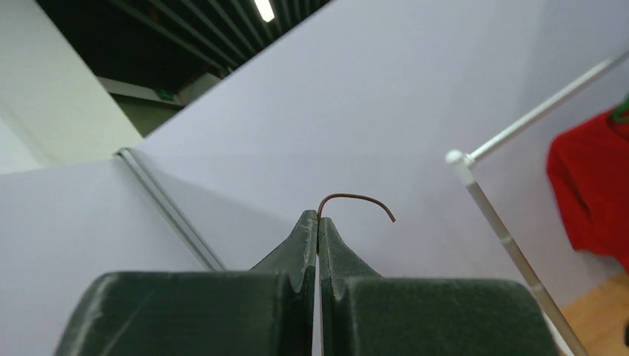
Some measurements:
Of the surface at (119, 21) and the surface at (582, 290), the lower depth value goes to the surface at (582, 290).
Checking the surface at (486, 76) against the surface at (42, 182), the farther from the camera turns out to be the surface at (486, 76).
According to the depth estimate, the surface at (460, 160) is 0.535m from the camera.
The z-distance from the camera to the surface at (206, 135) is 0.734m.
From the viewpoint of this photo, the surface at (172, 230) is 0.727m away.
